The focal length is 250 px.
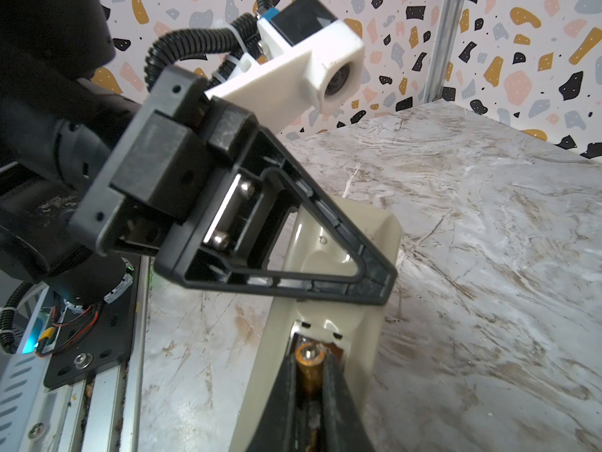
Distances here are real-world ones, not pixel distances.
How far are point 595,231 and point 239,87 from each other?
450 mm

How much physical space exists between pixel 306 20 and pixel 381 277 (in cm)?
12.5

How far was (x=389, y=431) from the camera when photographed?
0.645 ft

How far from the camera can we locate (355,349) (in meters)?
0.10

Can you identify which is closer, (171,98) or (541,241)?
(171,98)

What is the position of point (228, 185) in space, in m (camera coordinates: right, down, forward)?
(-0.027, -0.014, 0.098)

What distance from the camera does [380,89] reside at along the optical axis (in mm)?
654

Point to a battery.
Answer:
(308, 375)

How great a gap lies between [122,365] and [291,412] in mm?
272

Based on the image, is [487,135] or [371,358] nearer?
[371,358]

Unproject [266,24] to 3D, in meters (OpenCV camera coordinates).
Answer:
(-0.017, -0.096, 0.129)

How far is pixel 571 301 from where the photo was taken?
9.87 inches

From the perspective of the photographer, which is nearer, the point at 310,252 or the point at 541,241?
the point at 310,252

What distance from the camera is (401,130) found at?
551mm

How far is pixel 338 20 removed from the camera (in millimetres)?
127

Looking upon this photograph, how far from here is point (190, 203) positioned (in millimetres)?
96

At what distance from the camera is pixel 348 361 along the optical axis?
0.10 metres

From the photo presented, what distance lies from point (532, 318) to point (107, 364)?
416 mm
